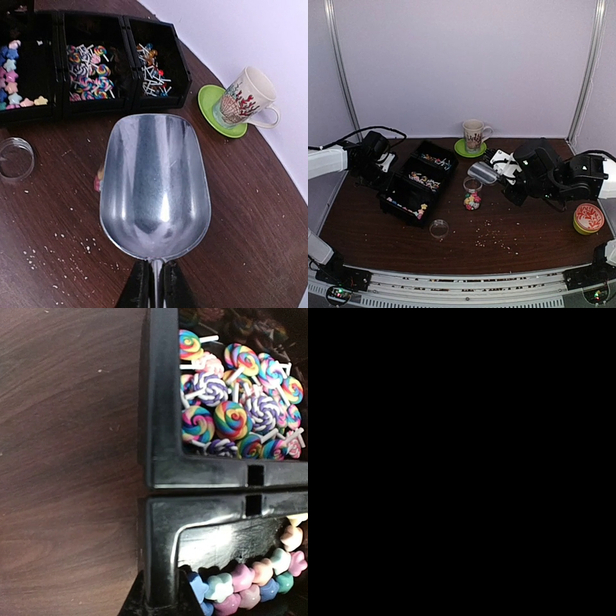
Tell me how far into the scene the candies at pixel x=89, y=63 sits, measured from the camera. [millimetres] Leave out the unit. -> 363
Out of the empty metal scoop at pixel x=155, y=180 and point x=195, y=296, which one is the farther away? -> point x=195, y=296
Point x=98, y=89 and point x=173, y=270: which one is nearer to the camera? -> point x=173, y=270
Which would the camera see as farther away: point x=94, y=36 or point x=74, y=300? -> point x=94, y=36
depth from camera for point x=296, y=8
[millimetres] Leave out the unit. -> 348
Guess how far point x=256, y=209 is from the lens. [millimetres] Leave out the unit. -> 439
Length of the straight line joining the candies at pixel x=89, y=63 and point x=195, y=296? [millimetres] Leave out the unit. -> 452
